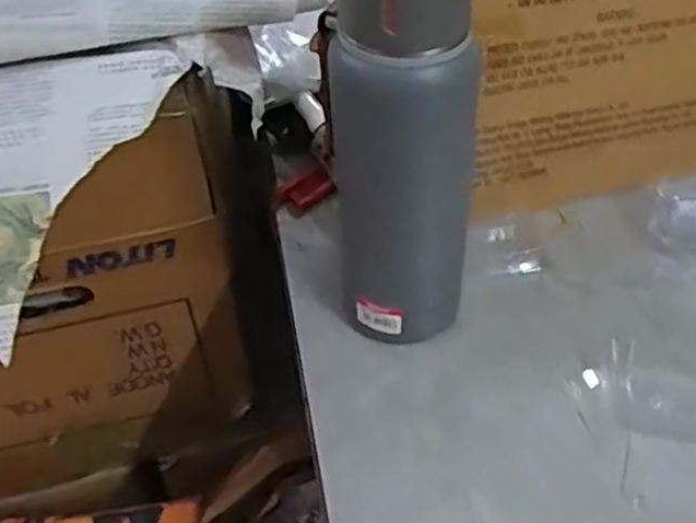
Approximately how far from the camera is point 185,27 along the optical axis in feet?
1.739

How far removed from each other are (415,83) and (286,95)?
1.232ft

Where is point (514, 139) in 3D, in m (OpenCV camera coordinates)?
(0.127, -0.093, 0.559)

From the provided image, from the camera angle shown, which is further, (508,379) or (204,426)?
(204,426)

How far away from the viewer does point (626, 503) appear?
434mm

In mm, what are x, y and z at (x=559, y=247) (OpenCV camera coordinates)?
(170, -11, 588)

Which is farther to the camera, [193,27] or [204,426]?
[204,426]

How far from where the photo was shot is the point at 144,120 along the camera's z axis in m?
0.487

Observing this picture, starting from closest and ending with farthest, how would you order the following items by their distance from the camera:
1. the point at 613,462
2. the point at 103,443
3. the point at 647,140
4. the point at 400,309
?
1. the point at 613,462
2. the point at 400,309
3. the point at 647,140
4. the point at 103,443

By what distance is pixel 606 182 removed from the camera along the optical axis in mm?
606

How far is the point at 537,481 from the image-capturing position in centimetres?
45.0

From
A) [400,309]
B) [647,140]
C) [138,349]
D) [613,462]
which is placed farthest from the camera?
[138,349]

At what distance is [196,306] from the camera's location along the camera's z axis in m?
0.706

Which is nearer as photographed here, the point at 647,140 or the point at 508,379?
the point at 508,379

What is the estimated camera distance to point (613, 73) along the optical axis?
1.764ft

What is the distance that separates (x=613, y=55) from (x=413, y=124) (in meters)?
0.216

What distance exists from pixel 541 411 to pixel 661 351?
0.323 feet

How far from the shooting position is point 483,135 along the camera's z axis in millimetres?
550

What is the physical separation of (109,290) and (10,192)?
0.217 m

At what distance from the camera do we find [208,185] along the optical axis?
0.621 m

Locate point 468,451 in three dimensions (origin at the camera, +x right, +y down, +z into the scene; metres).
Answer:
(0.075, 0.115, 0.469)

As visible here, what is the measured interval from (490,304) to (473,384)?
6.8cm

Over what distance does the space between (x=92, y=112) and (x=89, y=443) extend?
0.442 meters
